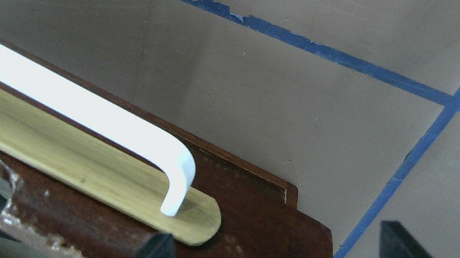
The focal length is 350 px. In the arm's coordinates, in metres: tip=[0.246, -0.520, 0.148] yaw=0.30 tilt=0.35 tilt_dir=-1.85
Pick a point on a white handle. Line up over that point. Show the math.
White handle: pixel (24, 75)
Spot straight below the gripper: (293, 101)
Error right in the image: about -0.112 m
Error up in the image: about 0.069 m
Image right, in the arm's axes = (cos(yaw), sin(yaw)) = (cos(0.30), sin(0.30)) = (0.955, 0.296)
Image up, in the arm's axes = (-sin(yaw), cos(yaw)) = (-0.296, 0.955)
Move = error right * image right + error up * image up = -0.112 * (0.955, 0.296) + 0.069 * (-0.296, 0.955) = (-0.127, 0.033) m
Goal = tip + move = (0.246, -0.520) + (-0.127, 0.033) = (0.119, -0.487) m
Length of the move = sqrt((-0.127)^2 + 0.033^2) = 0.131 m
Lined up to begin with (within 0.02 m)? 0.131 >= 0.02, so no
